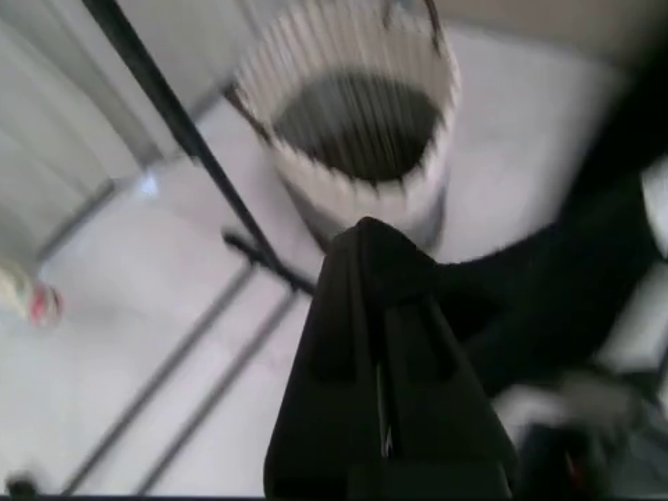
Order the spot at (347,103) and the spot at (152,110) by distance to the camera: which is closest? the spot at (347,103)
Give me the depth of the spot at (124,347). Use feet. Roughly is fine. 4 ft
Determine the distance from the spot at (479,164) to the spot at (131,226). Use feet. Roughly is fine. 3 ft
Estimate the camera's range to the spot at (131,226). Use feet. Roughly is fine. 4 ft
